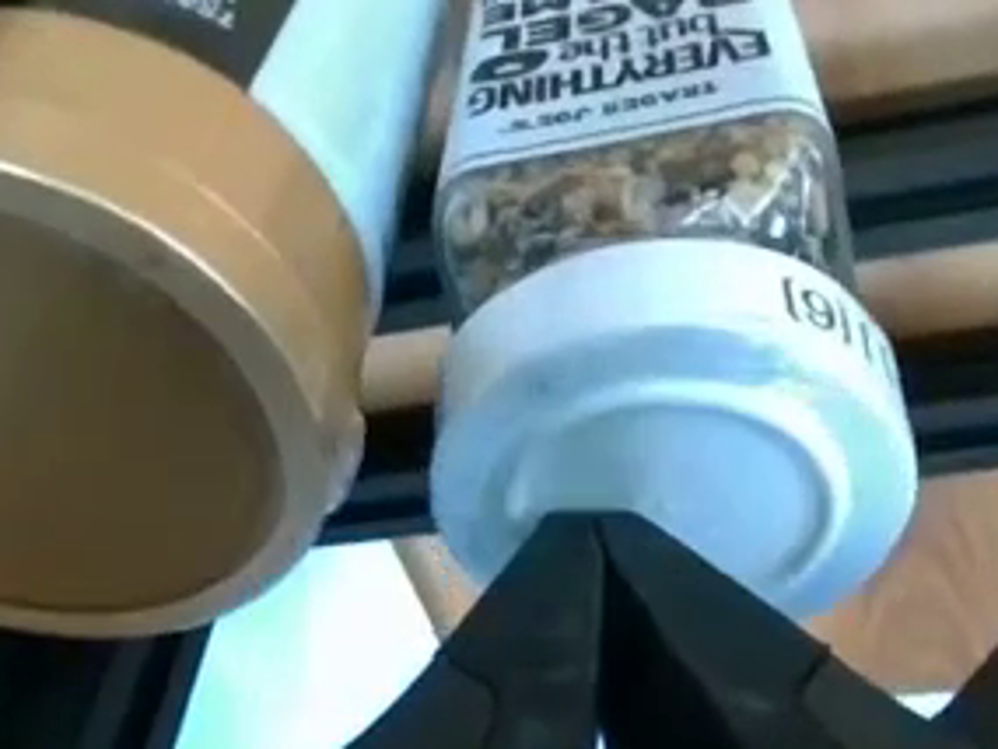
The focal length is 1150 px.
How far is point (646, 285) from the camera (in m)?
0.101
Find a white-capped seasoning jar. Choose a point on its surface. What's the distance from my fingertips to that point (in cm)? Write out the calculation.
Where the fingertips would meet: at (616, 564), depth ≈ 10.9 cm
White-capped seasoning jar: at (663, 260), depth ≈ 10.3 cm
Forward = object depth - fingertip depth = 10.3 - 10.9 = -0.6 cm
Right of the fingertips ≈ 0.4 cm
Down from the fingertips ≈ -2.8 cm
Distance = √(forward² + right² + down²) = √((-0.6)² + 0.4² + (-2.8)²) = 2.9 cm
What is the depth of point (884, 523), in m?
0.106
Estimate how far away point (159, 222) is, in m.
0.094
